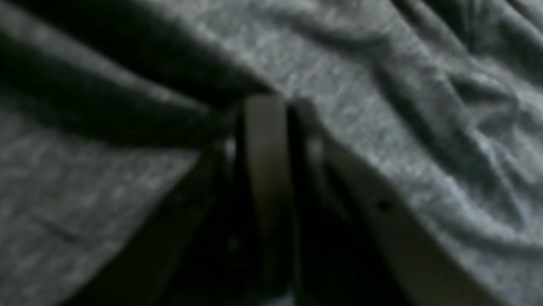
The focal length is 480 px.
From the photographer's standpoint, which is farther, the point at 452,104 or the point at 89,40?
the point at 452,104

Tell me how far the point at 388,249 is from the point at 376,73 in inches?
5.89

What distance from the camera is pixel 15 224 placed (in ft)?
0.483

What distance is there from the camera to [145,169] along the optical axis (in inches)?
6.18

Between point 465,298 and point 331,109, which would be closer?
point 465,298

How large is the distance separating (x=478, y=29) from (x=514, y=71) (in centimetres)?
3.4

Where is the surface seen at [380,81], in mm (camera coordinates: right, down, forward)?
(48, -31, 209)

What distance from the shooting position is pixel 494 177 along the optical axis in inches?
8.96

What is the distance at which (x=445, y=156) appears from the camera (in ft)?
0.723

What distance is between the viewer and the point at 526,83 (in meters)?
0.249

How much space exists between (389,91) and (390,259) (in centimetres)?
15.4

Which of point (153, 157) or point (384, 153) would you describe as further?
point (384, 153)

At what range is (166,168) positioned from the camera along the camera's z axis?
0.522ft

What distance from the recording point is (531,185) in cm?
23.8

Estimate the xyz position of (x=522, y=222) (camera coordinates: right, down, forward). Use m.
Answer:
(0.129, 0.035, 0.238)

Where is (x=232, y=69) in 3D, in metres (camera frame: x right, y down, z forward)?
(-0.013, -0.029, 0.167)

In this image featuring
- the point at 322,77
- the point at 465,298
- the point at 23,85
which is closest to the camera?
the point at 465,298

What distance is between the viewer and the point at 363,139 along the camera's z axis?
8.06 inches

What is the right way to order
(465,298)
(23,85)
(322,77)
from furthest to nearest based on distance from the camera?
1. (322,77)
2. (23,85)
3. (465,298)

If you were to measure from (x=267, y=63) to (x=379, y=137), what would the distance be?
0.064m

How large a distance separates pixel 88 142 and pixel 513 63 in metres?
0.210

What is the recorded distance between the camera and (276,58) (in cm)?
18.0
